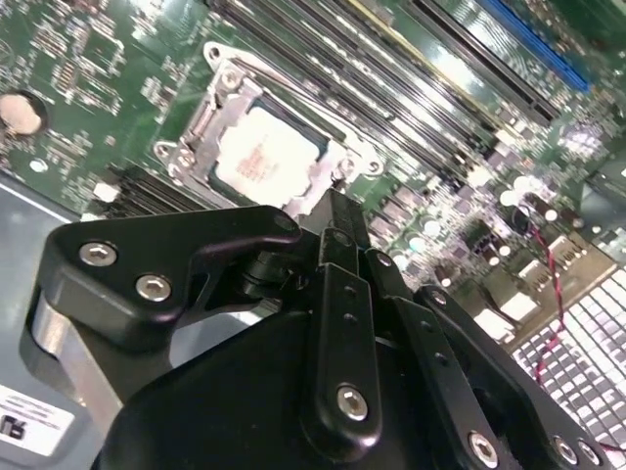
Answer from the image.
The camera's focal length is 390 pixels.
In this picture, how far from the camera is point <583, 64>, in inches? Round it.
7 in
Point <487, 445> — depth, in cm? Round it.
7 cm
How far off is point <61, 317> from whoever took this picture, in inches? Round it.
3 in
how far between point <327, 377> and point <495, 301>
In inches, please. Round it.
7 in
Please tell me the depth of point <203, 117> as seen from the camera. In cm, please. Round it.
19 cm
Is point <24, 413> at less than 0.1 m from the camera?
Nope
